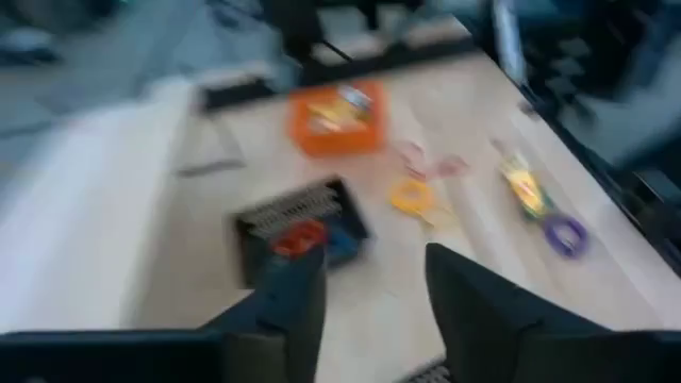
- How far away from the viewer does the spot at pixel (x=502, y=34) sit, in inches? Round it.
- About 24in
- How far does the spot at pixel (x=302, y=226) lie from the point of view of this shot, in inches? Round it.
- About 18in
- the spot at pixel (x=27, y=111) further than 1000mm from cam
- Yes
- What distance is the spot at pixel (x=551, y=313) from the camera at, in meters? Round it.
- About 0.06m
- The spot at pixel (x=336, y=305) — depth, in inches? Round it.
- About 15in
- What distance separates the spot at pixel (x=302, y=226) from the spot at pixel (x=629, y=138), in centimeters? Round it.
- About 118cm
